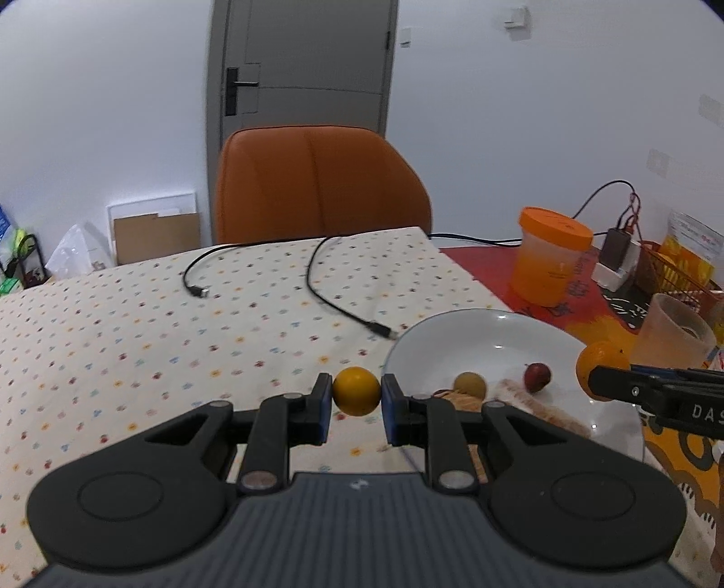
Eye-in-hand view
Of point (192,227) and point (384,372), the camera is farther from point (192,227).
The vector from point (103,229) to point (132,82) has a length of 72.0 centimeters.
The camera sees point (583,355) at a depth of 17.0 centimeters.
Along the camera's viewing axis, point (132,82) is 99.1 centimeters out.
In this image, the depth of point (467,187) is roughly 112.6 centimeters.
Of point (103,229) and point (529,229), the more remote from the camera is point (103,229).
